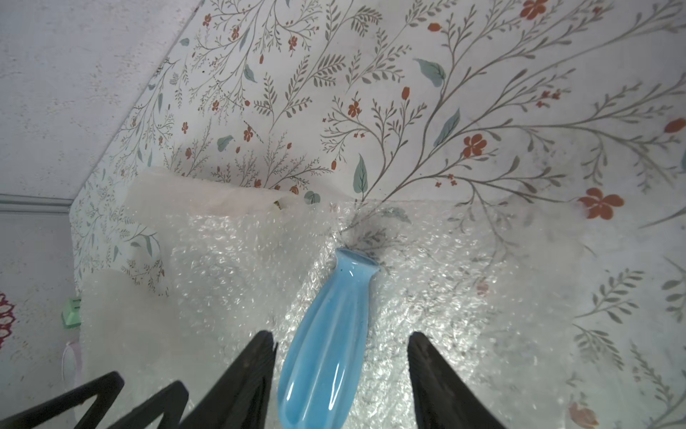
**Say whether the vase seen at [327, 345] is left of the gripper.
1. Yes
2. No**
1.

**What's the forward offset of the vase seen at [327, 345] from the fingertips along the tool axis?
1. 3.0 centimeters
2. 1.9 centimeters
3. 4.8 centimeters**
3.

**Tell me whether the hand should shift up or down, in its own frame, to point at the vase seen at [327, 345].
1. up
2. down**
2.

